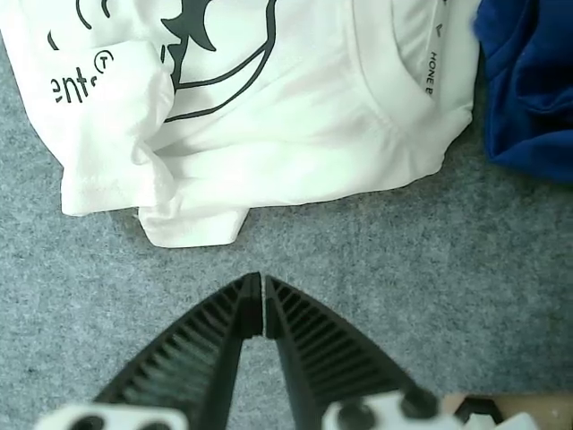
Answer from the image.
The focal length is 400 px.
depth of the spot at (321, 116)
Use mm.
~194 millimeters.
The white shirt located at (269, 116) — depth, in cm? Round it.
~20 centimeters.
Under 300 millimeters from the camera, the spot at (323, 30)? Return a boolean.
True
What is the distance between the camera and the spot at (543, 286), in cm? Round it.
~20 centimeters.
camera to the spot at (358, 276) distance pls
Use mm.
~218 millimeters.
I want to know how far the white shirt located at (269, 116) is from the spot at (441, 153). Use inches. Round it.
~3 inches.
